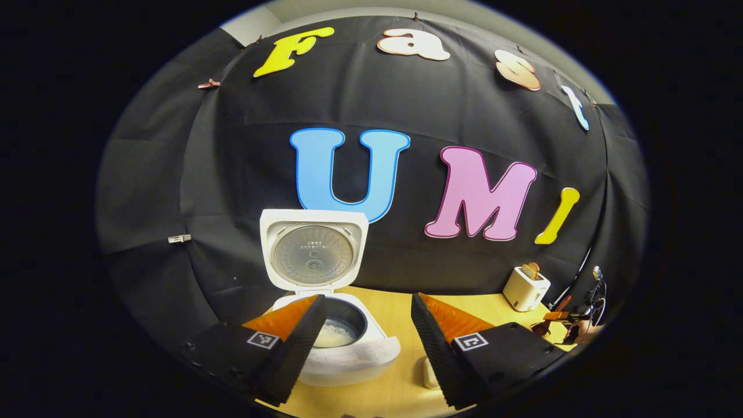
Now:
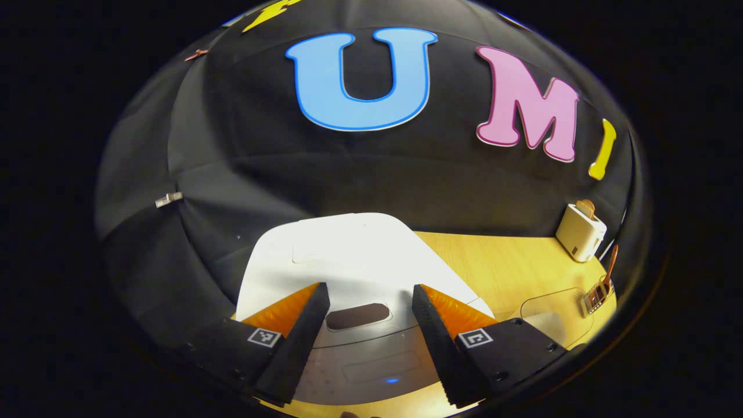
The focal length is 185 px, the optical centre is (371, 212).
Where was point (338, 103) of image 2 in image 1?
[327, 202]
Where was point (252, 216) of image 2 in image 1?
[247, 265]
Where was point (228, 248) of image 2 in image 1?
[225, 285]
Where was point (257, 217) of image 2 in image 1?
[251, 266]
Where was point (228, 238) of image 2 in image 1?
[226, 278]
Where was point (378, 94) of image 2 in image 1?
[356, 198]
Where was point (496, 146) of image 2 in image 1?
[440, 238]
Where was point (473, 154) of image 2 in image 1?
[423, 242]
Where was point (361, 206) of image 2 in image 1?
hidden
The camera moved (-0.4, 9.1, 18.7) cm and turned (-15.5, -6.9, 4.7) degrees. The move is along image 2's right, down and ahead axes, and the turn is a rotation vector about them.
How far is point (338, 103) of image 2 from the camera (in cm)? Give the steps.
Match in image 1: (327, 202)
Lens distortion: too large to triangulate
Estimated depth ≈ 32.6 cm
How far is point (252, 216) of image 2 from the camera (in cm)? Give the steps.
Match in image 1: (247, 265)
Lens distortion: too large to triangulate
Estimated depth ≈ 57.9 cm
